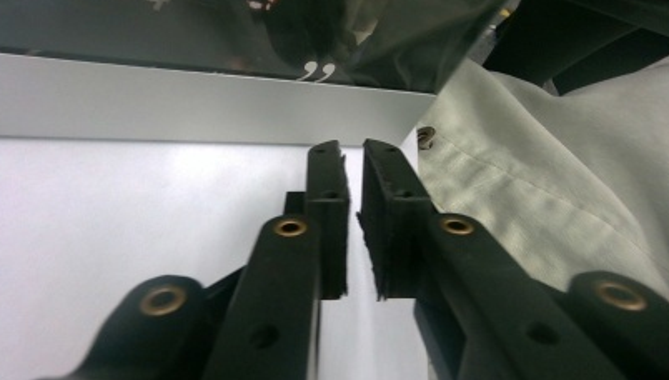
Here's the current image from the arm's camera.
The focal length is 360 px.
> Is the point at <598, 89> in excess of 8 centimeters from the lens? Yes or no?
Yes
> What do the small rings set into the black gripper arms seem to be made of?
They seem to be made of a brass-coloured metal.
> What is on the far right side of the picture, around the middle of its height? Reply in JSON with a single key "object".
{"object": "beige fabric"}
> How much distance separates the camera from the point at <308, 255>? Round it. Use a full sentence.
The range from the camera to the point at <308, 255> is 6 centimeters.
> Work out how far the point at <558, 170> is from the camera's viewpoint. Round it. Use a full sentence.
The distance between the lens and the point at <558, 170> is 16 centimeters.
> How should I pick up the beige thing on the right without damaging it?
Pinch a loose fold gently
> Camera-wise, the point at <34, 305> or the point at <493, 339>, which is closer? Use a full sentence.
Between the point at <34, 305> and the point at <493, 339>, the one more in the foreground is the point at <493, 339>.
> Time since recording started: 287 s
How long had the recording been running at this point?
287 seconds
